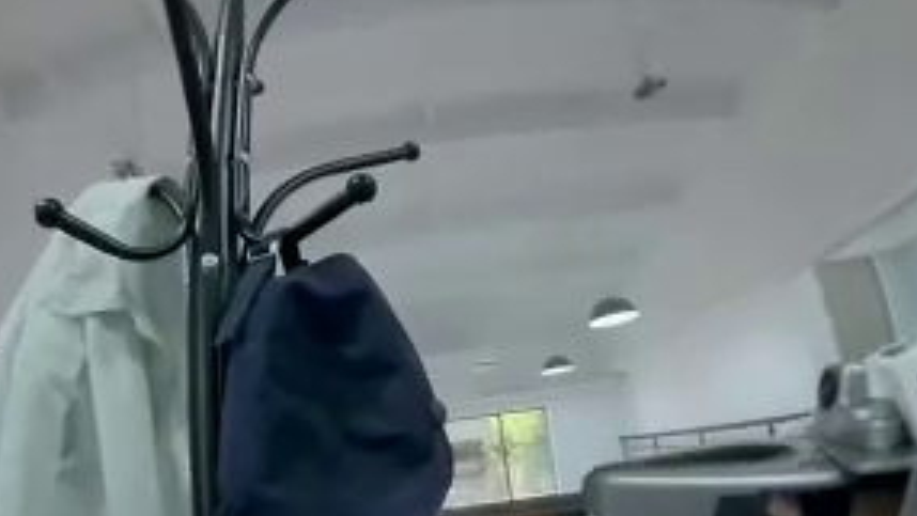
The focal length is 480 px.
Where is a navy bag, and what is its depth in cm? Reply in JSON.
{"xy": [315, 408], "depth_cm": 26.6}
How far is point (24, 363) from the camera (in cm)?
34.4
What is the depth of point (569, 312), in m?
5.805
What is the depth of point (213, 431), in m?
0.315
